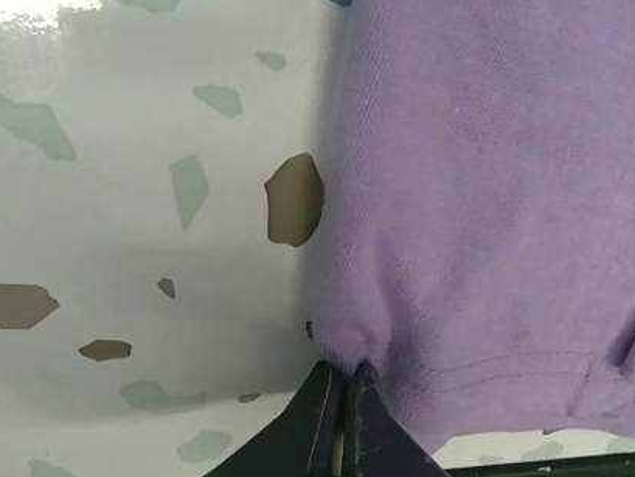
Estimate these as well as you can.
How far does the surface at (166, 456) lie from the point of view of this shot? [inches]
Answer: 6.1 in.
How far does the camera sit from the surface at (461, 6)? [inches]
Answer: 4.1 in.
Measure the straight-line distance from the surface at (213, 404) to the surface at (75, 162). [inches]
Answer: 2.6 in.
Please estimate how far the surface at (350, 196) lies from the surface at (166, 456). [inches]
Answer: 3.4 in.
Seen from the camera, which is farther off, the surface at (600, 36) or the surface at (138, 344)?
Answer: The surface at (138, 344).
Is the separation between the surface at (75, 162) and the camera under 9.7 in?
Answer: Yes.
